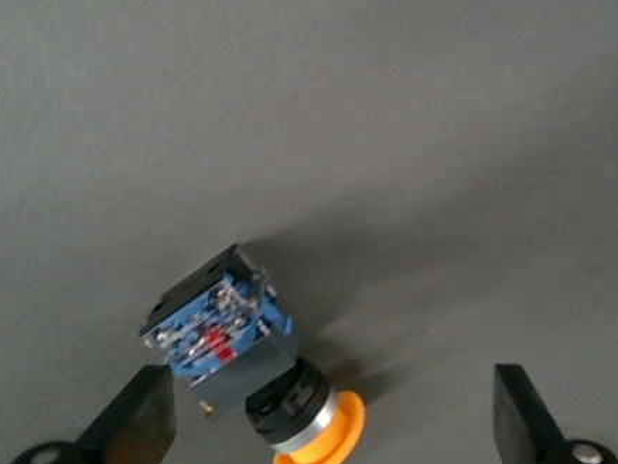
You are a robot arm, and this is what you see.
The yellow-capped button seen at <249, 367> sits 18.2 cm from the camera.
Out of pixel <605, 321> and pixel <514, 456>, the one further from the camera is pixel <605, 321>.
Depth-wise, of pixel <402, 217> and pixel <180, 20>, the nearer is pixel <180, 20>.
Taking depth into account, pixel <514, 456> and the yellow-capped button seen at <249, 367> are 8.7 cm apart.
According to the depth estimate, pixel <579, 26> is 17.3 cm from the camera.
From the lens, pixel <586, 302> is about 21.1 cm away.
